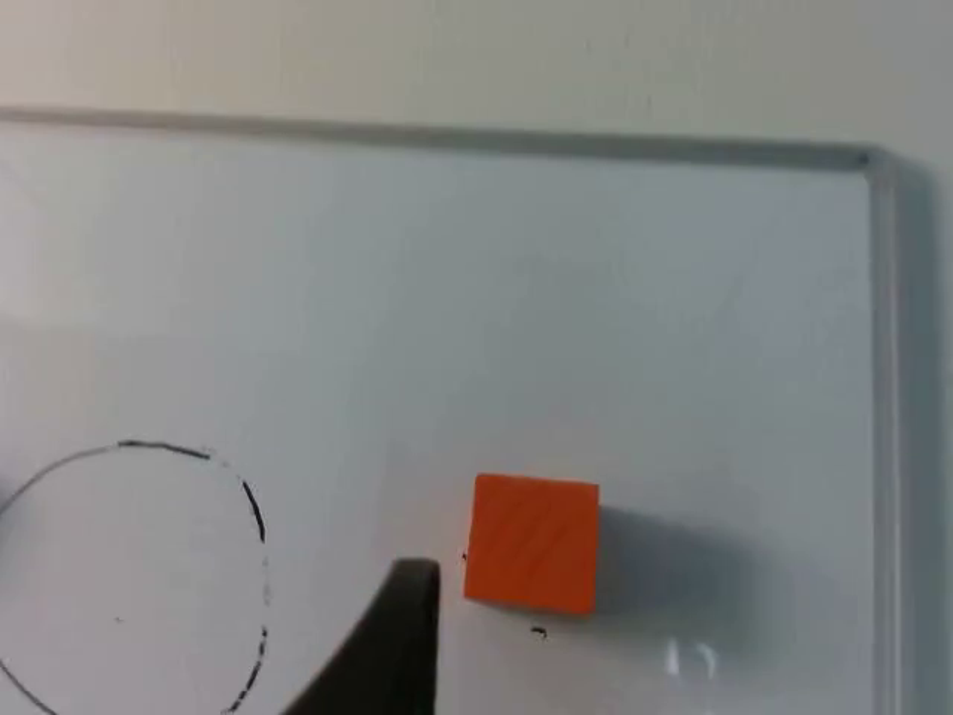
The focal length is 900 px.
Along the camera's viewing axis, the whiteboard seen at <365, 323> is 42.9cm out.
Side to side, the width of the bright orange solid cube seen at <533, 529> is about 4.7cm.
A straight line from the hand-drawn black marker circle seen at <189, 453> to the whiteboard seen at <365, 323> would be 10.0cm long.
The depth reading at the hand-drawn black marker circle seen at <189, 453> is 41.9cm.
